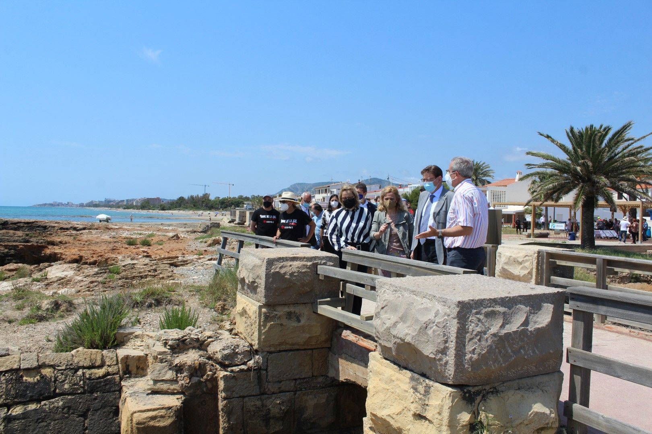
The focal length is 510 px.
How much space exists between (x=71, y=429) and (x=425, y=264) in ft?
13.1

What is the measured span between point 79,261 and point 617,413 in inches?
539

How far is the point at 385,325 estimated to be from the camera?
10.0 ft

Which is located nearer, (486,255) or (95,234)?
(486,255)

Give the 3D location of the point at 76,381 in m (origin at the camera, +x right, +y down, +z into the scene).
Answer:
(-2.53, 1.68, 5.19)

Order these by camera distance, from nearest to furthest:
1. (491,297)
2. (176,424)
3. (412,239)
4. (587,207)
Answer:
(491,297), (176,424), (412,239), (587,207)

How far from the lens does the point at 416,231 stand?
555cm

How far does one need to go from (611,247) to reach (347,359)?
20.3 m

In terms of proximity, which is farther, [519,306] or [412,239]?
[412,239]

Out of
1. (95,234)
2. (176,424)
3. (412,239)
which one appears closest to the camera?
(176,424)

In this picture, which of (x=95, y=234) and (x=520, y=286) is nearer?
(x=520, y=286)

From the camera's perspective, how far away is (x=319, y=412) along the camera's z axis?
534cm

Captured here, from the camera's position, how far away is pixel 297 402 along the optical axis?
207 inches

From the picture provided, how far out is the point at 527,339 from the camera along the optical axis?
2.72 metres

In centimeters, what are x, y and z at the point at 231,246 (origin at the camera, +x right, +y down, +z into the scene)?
(-312, 97, 1689)

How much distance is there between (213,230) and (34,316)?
23872mm

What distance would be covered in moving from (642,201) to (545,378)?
26369 millimetres

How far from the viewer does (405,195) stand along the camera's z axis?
4850cm

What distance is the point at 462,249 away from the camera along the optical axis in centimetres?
448

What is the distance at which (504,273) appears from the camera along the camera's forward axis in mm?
6172

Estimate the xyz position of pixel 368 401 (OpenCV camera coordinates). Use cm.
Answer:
(28, 119, 330)

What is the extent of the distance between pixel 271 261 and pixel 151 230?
40584mm

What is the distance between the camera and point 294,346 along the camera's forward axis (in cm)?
514
